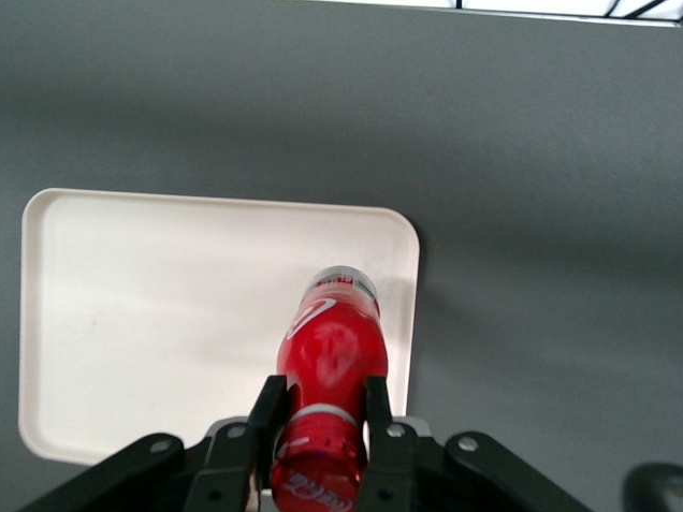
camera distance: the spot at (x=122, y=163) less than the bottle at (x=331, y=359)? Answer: No.
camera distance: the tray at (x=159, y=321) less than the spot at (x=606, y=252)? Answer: No.
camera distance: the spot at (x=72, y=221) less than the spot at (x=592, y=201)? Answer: No.
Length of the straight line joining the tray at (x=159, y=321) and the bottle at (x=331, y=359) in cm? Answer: A straight line from the tray at (x=159, y=321) to the bottle at (x=331, y=359) would be 29.5 cm long.
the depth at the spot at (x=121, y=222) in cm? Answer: The distance between the camera and the spot at (x=121, y=222) comes out to 39.7 cm.
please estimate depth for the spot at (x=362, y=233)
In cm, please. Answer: The spot at (x=362, y=233) has a depth from the camera of 36.6 cm.
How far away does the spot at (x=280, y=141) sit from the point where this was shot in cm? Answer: The spot at (x=280, y=141) has a depth from the camera of 37.3 cm.
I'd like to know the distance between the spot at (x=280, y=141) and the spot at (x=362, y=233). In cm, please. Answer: The distance of the spot at (x=280, y=141) from the spot at (x=362, y=233) is about 11.1 cm.
